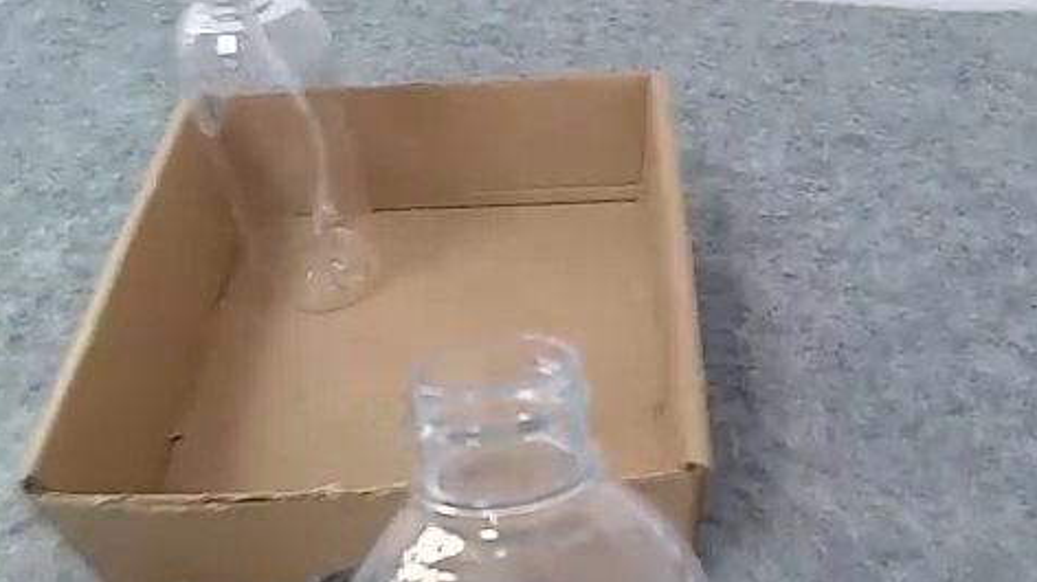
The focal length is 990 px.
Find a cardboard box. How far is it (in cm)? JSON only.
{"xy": [222, 449], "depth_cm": 29.0}
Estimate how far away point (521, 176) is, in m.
0.342
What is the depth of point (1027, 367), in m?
0.301
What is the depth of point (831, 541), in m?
0.265
